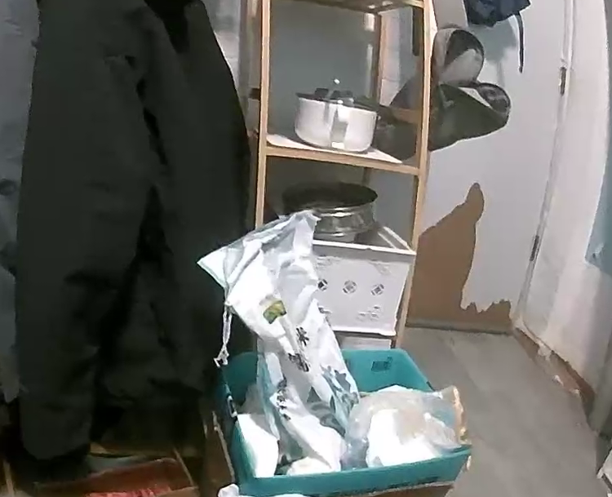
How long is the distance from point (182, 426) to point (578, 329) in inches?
62.72

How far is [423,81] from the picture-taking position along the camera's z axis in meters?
0.86

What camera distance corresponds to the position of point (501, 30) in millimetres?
1621

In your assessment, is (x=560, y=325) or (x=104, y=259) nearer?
(x=104, y=259)

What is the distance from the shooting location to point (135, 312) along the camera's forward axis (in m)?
0.67

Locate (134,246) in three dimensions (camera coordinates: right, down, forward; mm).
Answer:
(-206, -6, 586)

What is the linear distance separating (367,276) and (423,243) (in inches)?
39.61

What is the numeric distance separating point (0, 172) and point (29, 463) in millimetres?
604

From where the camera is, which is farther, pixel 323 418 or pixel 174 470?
pixel 174 470

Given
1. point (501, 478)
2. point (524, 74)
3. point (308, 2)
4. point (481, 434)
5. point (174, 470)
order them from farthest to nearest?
point (524, 74) > point (481, 434) > point (501, 478) > point (308, 2) > point (174, 470)

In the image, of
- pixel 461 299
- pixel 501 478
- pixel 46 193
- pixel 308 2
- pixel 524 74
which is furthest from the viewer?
pixel 461 299

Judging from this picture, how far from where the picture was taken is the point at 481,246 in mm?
1890

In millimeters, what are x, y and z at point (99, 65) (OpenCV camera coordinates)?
(-225, -231, 539)

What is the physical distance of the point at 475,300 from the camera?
1.96 meters

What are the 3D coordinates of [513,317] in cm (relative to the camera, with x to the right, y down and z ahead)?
(90.4, 23.8, 202.3)

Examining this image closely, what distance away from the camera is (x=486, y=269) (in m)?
1.93

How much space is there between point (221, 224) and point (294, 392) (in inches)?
9.80

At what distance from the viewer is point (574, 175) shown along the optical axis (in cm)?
176.2

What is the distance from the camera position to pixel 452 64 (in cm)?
92.1

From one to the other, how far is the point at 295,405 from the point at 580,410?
1.40m

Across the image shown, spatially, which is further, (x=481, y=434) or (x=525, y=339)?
(x=525, y=339)

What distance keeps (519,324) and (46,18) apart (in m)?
2.02

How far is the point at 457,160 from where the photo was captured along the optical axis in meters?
1.75
